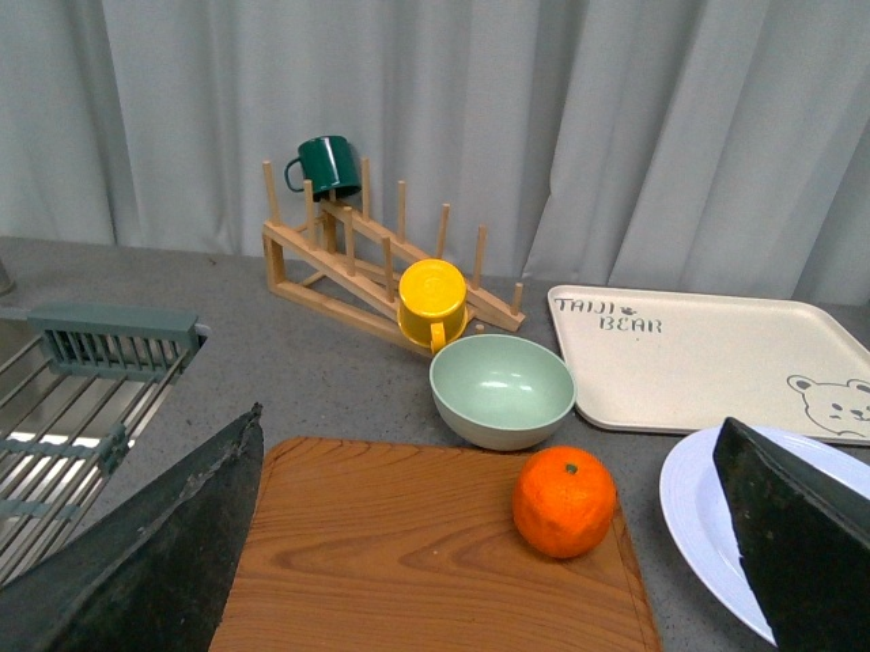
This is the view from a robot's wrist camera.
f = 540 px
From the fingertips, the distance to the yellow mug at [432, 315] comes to 0.43 meters.
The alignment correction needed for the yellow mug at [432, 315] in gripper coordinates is 0.01 meters to the left and 0.18 meters down.
